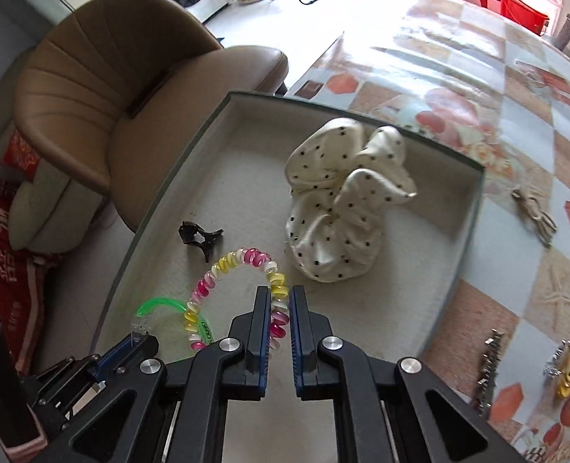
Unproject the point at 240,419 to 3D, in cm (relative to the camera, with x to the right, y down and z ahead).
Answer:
(-3.2, 13.7, 14.8)

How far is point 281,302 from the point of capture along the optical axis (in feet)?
0.42

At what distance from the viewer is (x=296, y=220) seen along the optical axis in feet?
0.49

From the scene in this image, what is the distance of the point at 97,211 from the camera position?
1.10 meters

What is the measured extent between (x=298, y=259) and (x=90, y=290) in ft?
4.46

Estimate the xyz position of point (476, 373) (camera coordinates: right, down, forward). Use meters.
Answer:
(0.127, 0.093, 0.114)

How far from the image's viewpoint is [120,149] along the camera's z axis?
1.666ft

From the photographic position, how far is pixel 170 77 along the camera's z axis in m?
0.53

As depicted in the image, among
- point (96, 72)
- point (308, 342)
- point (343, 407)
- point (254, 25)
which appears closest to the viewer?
point (343, 407)

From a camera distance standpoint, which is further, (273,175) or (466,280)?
(273,175)

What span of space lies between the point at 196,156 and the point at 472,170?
0.21m

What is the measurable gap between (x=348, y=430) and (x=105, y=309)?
217 millimetres

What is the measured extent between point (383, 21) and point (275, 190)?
26.5 cm

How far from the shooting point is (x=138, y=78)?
56.3 cm

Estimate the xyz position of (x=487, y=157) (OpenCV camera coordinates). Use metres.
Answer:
(0.160, -0.058, 0.150)

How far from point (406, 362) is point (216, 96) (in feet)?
1.69

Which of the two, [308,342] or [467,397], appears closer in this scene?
[308,342]

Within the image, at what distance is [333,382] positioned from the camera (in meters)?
0.06

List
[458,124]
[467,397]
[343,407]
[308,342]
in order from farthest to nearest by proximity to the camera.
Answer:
[458,124], [467,397], [308,342], [343,407]

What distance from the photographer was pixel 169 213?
201 millimetres

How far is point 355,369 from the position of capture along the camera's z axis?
0.06 meters

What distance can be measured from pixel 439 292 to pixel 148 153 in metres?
0.53

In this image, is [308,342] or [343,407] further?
[308,342]
